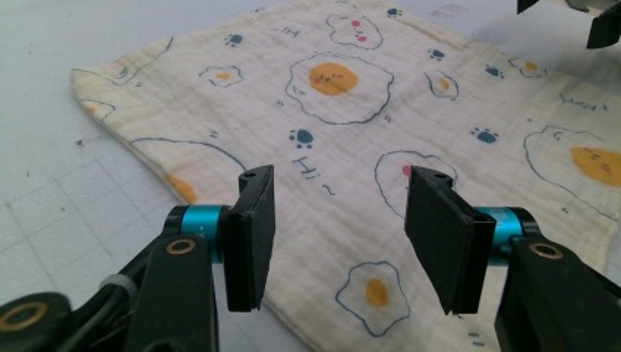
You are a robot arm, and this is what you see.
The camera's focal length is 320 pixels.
Between pixel x=385, y=223 and pixel x=226, y=125, which is at greater depth?
Pixel x=226, y=125
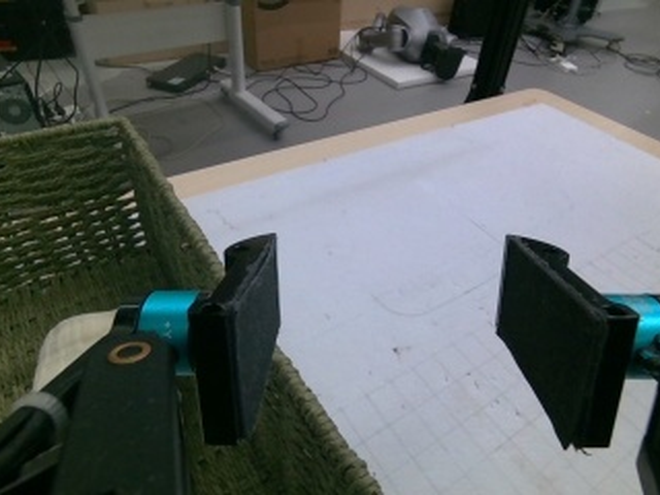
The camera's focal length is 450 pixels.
Between pixel x=180, y=281 and pixel x=413, y=147, which is at greater depth?
Pixel x=413, y=147
